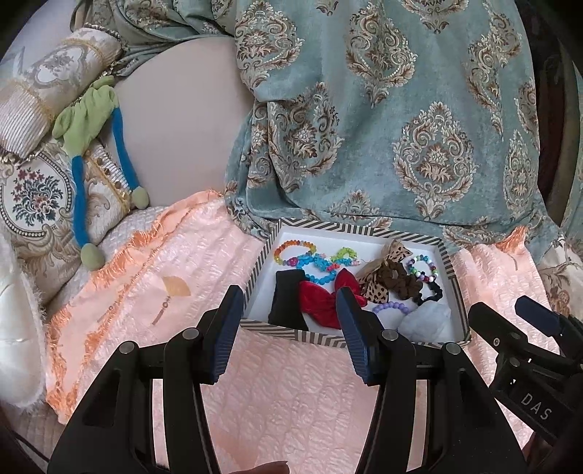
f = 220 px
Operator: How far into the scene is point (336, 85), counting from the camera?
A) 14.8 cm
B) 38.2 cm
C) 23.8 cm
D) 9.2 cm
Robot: B)
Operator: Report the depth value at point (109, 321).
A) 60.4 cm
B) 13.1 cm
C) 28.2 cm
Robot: C)
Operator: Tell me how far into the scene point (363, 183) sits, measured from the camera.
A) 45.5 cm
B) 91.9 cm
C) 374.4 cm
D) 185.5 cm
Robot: A)
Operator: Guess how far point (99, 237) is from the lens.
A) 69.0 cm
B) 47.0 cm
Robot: B)
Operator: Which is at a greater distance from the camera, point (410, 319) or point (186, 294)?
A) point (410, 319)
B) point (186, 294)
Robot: B)
